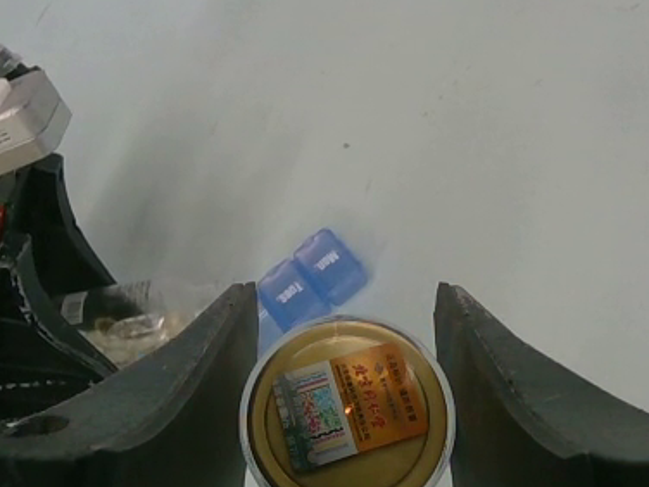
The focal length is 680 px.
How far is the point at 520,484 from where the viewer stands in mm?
77

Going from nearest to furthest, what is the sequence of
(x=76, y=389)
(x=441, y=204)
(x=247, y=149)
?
(x=76, y=389) < (x=441, y=204) < (x=247, y=149)

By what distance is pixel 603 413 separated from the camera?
77mm

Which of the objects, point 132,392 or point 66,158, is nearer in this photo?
point 132,392

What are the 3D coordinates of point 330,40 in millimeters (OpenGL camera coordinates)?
(5, 150, -495)

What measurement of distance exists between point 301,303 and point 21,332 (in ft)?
0.49

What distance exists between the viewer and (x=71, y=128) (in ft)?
1.76

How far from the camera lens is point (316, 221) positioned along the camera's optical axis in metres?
0.44

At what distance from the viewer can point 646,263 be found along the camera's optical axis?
36.4 cm

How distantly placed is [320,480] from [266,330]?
0.29 m

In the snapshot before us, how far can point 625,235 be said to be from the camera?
0.37 m

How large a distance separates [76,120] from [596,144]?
38.8cm

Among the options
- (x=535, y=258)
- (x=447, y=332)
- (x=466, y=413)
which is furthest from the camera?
(x=535, y=258)

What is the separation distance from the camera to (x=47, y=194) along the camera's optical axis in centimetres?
35.8

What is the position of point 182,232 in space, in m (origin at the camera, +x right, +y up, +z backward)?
(-0.096, 0.008, -0.463)

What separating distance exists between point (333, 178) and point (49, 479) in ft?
1.32

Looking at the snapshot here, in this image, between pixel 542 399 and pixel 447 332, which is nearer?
pixel 542 399

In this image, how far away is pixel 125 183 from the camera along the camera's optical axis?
495mm

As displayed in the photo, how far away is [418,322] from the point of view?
0.39 meters

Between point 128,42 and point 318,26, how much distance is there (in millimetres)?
167

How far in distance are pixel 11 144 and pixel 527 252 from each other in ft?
0.89

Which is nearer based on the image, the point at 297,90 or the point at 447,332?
the point at 447,332

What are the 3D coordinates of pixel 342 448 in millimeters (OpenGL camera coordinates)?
(3, -34, -115)
